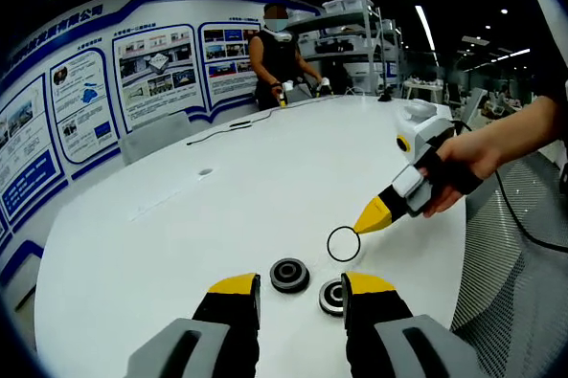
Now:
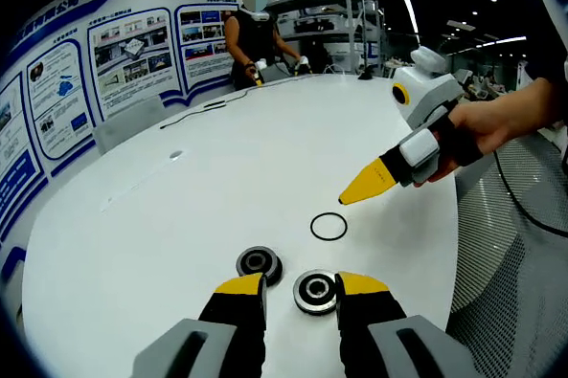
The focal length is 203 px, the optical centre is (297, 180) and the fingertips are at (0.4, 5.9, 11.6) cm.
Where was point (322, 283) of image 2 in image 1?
[343, 289]
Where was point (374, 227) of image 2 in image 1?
[387, 244]
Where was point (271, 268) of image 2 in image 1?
[300, 277]
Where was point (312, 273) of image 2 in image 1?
[336, 280]
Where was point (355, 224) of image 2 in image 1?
[368, 242]
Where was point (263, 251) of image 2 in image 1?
[294, 262]
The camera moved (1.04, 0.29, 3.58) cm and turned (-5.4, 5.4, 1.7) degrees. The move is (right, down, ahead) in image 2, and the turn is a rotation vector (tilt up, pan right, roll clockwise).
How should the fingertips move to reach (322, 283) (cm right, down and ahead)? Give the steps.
In image 1: (343, 289)
Lens distortion: too large to triangulate
Depth ≈ 15.8 cm
Right of the camera ≈ 2.1 cm
Down from the camera ≈ 8.9 cm
From the fingertips = (right, down, depth) - fingertips = (2.1, 8.9, 15.8) - (0.4, 5.9, 11.6) = (1.7, 3.0, 4.2) cm
Between the fingers? no
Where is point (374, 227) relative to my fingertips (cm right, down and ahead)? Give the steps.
In image 1: (387, 244)
Lens distortion: too large to triangulate
Depth ≈ 22.7 cm
Right of the camera ≈ 9.3 cm
Down from the camera ≈ 5.7 cm
From the fingertips = (right, down, depth) - fingertips = (9.3, 5.7, 22.7) - (0.4, 5.9, 11.6) = (8.9, -0.2, 11.1) cm
Between the fingers? no
